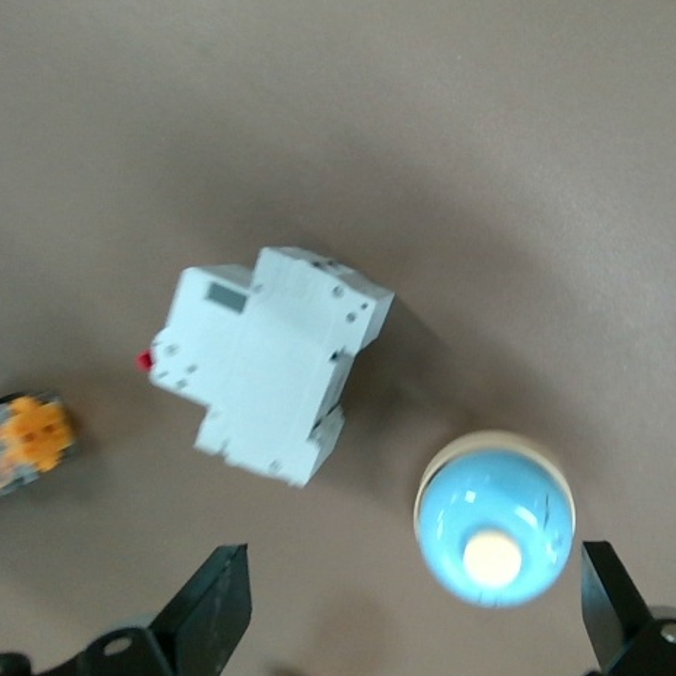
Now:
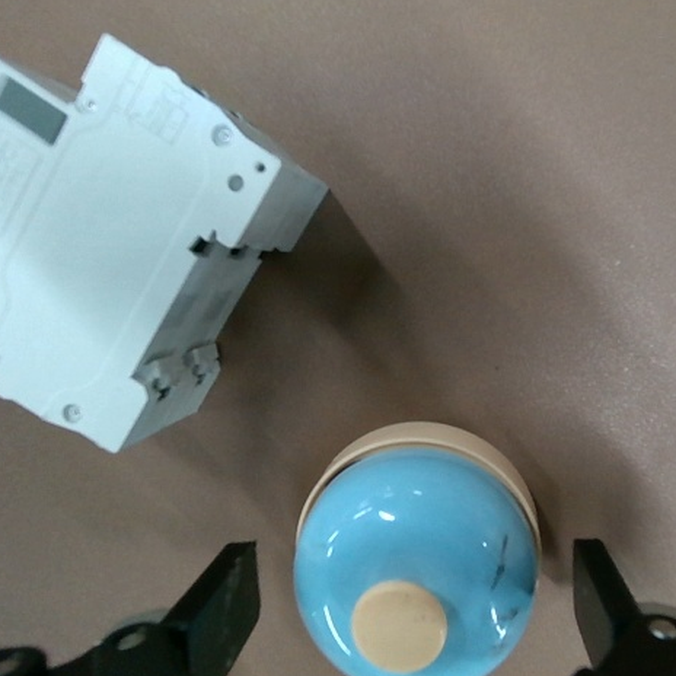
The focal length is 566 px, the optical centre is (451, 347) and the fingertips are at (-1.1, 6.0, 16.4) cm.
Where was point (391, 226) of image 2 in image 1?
[436, 307]
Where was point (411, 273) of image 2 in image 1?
[454, 335]
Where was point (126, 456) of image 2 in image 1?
[307, 486]
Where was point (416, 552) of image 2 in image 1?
[493, 514]
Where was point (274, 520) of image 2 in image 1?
[396, 512]
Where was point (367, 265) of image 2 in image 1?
[424, 334]
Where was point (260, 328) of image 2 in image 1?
[364, 389]
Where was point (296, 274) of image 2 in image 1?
[381, 349]
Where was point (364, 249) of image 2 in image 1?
[420, 324]
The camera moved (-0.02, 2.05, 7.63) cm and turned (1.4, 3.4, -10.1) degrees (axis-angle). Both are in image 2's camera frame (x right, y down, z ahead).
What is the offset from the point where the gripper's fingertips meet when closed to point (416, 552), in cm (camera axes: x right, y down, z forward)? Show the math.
In image 1: (493, 514)
Lens distortion: small
With the camera's turn undone = (493, 514) rotated by (-1.4, -3.4, 10.1) degrees = (428, 531)
Disparity in y = 531 - 552 = -21 px
Pixels from centre = 531 - 347 = 184 px
Depth = (focal length * move down - pixels from centre * move ahead) / disparity = (566 * 2.05 - 184 * 7.63) / (-21) = (1160.3 - 1403.92) / (-21) = -243.62 / (-21) = 11.6 cm
Right of the camera = (x - centre x) * depth / focal length = (416 - 451) * 11.6 / 566 = -0.7 cm
Down from the camera = (y - centre y) * depth / focal length = (552 - 347) * 11.6 / 566 = 4.2 cm
Offset = (right, down, depth) - fingertips = (-0.7, 4.2, 11.6) - (-1.1, 6.0, 16.4) = (0.4, -1.8, -4.8) cm
If I closed now, would that point be between the fingertips? no
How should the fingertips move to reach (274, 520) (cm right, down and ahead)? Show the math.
In image 1: (396, 512)
Lens distortion: small
With the camera's turn undone = (396, 512) rotated by (-1.4, -3.4, 10.1) degrees = (332, 513)
Disparity in x = 332 - 274 = 58 px
Pixels from centre = 332 - 451 = -119 px
Depth = (focal length * move right - pixels from centre * move ahead) / disparity = (566 * (-0.02) - (-119) * 7.63) / 58 = (-11.32 - (-907.97)) / 58 = 896.65 / 58 = 15.5 cm
Right of the camera = (x - centre x) * depth / focal length = (274 - 451) * 15.5 / 566 = -4.8 cm
Down from the camera = (y - centre y) * depth / focal length = (520 - 347) * 15.5 / 566 = 4.7 cm
Offset = (right, down, depth) - fingertips = (-4.8, 4.7, 15.5) - (-1.1, 6.0, 16.4) = (-3.7, -1.3, -0.9) cm
If I closed now, would that point be between the fingertips? maybe
